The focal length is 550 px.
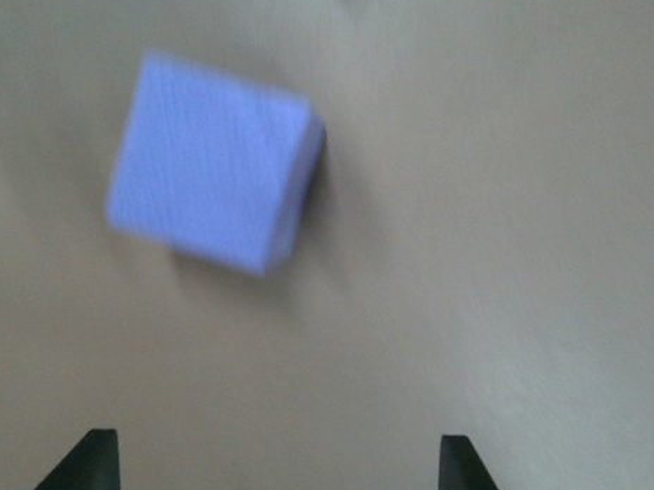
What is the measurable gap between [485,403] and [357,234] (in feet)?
0.321

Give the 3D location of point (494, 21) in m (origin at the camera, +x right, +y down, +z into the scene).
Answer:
(0.071, -0.095, 0.234)

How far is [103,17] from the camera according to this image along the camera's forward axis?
9.64 inches

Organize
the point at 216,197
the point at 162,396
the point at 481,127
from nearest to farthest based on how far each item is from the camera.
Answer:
the point at 216,197 → the point at 481,127 → the point at 162,396

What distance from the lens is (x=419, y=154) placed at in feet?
0.792

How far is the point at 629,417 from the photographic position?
247 mm

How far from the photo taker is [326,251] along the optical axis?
24.9cm

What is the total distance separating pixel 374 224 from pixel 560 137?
88 mm

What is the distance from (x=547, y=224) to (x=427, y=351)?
0.253 feet

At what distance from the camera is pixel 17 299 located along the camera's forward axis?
10.30 inches

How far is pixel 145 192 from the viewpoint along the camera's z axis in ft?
0.616

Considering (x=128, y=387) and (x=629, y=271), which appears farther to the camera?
(x=128, y=387)

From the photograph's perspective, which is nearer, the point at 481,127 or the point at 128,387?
the point at 481,127

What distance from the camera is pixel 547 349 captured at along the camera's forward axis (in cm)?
24.7

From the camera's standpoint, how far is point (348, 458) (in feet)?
0.848

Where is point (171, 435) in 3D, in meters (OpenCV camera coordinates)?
(-0.076, 0.094, 0.263)

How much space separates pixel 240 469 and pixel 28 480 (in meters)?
0.111

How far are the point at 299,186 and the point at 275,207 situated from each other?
31 mm

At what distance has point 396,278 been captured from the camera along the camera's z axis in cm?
24.8

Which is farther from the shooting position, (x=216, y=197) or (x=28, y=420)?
(x=28, y=420)

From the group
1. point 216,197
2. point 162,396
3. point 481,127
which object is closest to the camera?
point 216,197

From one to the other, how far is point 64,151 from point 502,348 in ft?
0.728

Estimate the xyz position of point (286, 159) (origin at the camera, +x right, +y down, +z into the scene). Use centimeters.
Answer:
(-1.4, -2.9, 18.5)
